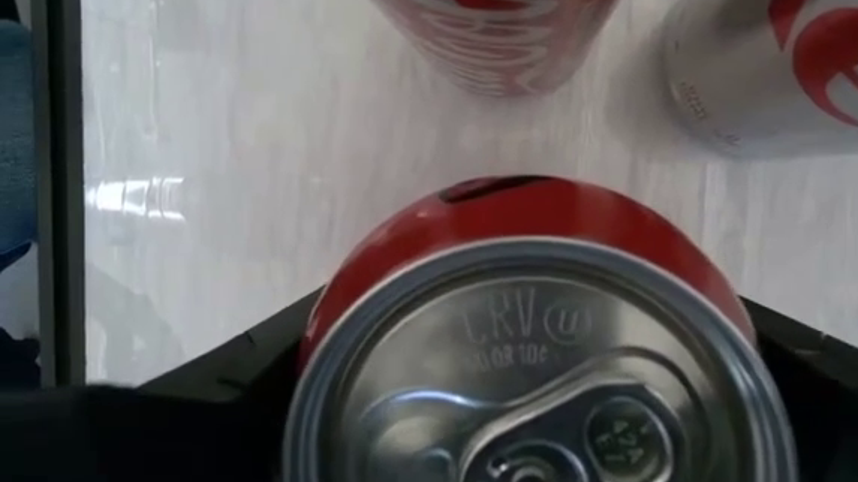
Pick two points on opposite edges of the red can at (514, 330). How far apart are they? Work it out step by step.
Actual span ~ 6.1 cm
Opposite edges: (306, 330), (753, 330)
Span in pixels = 753 - 306 = 447 px
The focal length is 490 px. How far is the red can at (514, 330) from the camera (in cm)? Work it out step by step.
Depth = focal length * actual span / span in pixels = 490 * 6.1 / 447 = 6.7 cm
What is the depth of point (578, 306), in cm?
6.2
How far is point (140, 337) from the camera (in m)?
0.184
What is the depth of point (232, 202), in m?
0.178
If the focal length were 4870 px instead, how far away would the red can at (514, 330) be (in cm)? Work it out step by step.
Depth = focal length * actual span / span in pixels = 4870 * 6.1 / 447 = 66.5 cm
